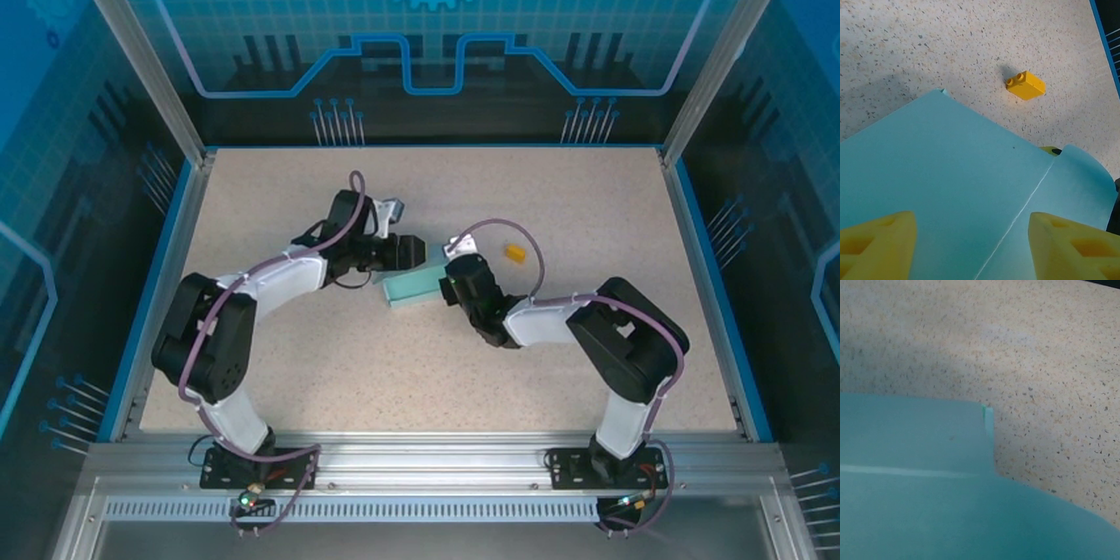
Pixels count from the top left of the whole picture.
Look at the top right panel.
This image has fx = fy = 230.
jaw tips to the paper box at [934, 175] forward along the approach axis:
3.7 cm
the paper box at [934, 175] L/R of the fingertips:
Left
